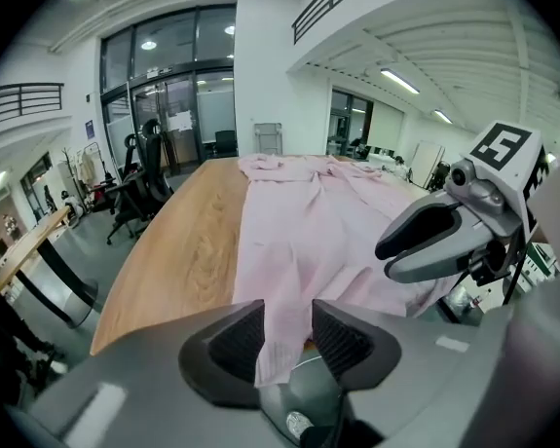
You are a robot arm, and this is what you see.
| more distant: pixel 262,295 or pixel 371,107 | Pixel 371,107. |
| which farther pixel 310,121 vs pixel 283,214 | Pixel 310,121. |
| depth reading for pixel 407,171 | 296 centimetres. |
| camera depth of pixel 281,153 | 351 centimetres. |
| pixel 322,249 depth value | 20 centimetres. |
| Distance (pixel 262,295, pixel 322,249) | 10 centimetres. |
| pixel 281,153 distance from pixel 310,121 | 115 centimetres. |
| direct distance pixel 371,107–pixel 407,171 | 254 centimetres. |
